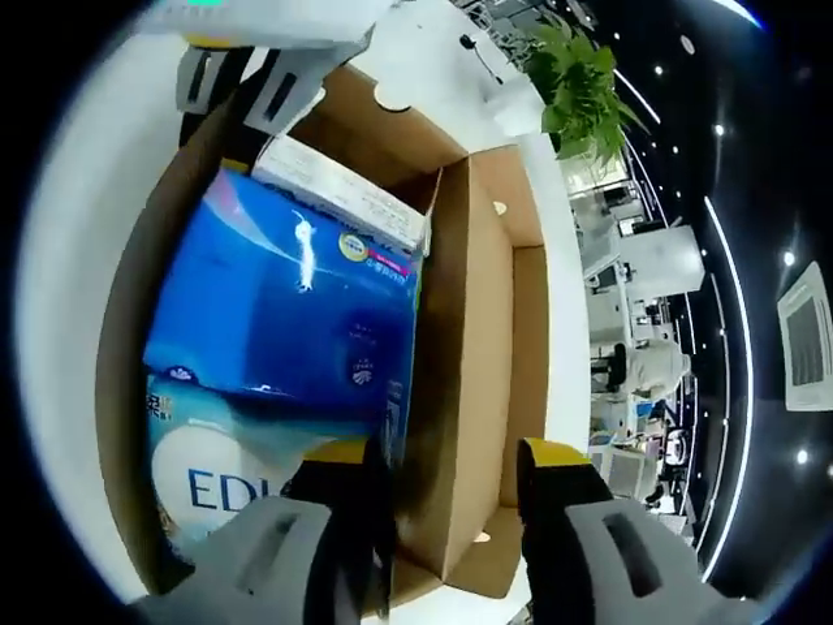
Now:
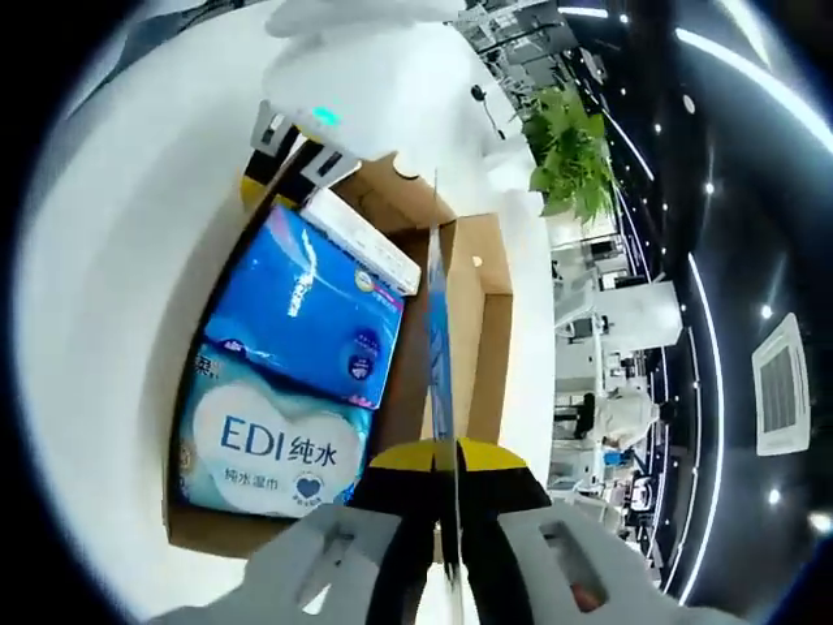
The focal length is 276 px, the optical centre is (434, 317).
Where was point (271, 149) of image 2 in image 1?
[201, 105]
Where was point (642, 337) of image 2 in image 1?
[665, 284]
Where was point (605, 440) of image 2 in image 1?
[637, 392]
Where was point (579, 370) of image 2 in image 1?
[607, 320]
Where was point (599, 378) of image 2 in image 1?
[627, 327]
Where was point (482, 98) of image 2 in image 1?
[472, 46]
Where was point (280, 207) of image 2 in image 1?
[224, 173]
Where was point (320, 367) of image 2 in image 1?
[304, 381]
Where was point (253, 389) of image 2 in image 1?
[214, 429]
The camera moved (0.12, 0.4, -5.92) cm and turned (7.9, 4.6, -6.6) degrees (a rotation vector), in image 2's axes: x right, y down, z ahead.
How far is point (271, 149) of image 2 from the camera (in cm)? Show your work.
In image 1: (201, 105)
Lens distortion: too large to triangulate
Estimated depth ≈ 12.5 cm
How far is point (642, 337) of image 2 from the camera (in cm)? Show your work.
In image 1: (665, 284)
Lens distortion: too large to triangulate
Estimated depth ≈ 366.3 cm
